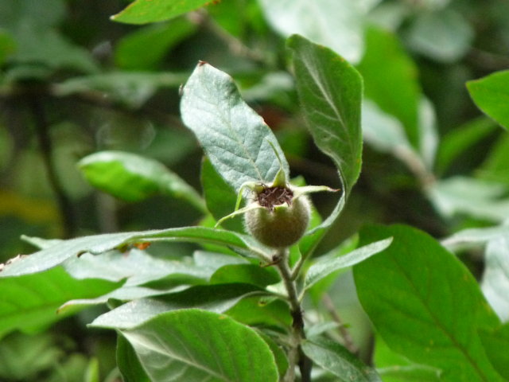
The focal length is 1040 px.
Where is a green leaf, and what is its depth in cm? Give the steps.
Location: (331, 111)
Edge pixels: (315, 44), (336, 218)
Size in the image = √((336 - 315)² + (218 - 44)²) = 175 px
Actual size ≈ 6.2 cm
Distance = focal length × actual size / size in the image = 1040 × 6.2 / 175 = 36.8 cm
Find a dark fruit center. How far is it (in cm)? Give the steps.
Location: (274, 196)
Edge pixels: (257, 199), (293, 194)
Size in the image = √((293 - 257)² + (199 - 194)²) = 36 px
Actual size ≈ 1.2 cm
Distance = focal length × actual size / size in the image = 1040 × 1.2 / 36 = 34.7 cm
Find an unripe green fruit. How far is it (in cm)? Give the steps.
Location: (279, 223)
Edge pixels: (247, 230), (309, 215)
Size in the image = √((309 - 247)² + (230 - 215)²) = 64 px
Actual size ≈ 2.2 cm
Distance = focal length × actual size / size in the image = 1040 × 2.2 / 64 = 35.8 cm
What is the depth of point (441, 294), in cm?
41.8
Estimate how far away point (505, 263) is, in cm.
46.5
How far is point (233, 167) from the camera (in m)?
0.377
